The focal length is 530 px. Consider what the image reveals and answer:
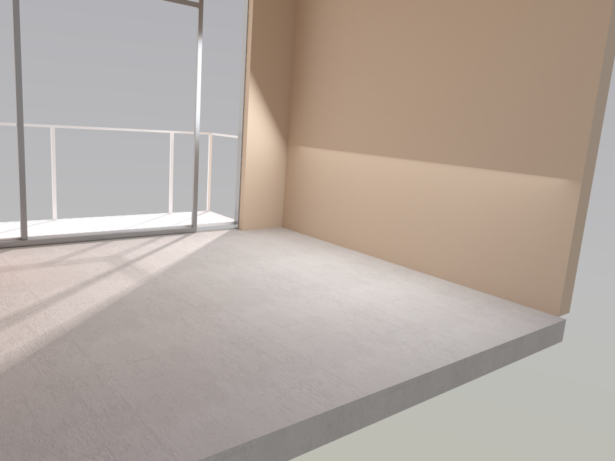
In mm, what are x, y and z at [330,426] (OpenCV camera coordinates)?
(106, 920, 2498)

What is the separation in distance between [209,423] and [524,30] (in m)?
3.60

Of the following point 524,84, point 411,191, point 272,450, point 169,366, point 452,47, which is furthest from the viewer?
point 411,191

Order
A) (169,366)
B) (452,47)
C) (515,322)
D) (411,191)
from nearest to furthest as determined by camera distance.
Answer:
1. (169,366)
2. (515,322)
3. (452,47)
4. (411,191)

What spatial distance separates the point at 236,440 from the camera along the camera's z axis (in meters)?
2.19

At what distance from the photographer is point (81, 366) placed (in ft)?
8.92

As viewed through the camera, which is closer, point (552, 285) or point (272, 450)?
point (272, 450)

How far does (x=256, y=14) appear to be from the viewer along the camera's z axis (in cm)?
581

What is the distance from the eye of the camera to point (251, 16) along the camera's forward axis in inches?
228

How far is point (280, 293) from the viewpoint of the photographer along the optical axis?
4096 mm

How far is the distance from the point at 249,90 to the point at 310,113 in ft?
2.39

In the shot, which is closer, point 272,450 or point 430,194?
point 272,450

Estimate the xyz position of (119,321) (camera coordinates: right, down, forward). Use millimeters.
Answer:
(-1177, 569, 3329)

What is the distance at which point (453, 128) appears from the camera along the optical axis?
4602mm

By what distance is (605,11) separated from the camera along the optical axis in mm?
3603

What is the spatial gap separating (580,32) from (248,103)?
341cm

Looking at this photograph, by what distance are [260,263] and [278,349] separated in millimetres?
1860

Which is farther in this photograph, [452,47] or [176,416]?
[452,47]

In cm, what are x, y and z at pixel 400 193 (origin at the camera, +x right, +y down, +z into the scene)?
(89, -35, 511)

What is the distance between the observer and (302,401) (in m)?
2.53

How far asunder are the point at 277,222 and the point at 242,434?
14.5 ft

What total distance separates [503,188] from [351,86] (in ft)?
6.65

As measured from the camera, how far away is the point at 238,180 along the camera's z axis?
20.5 ft
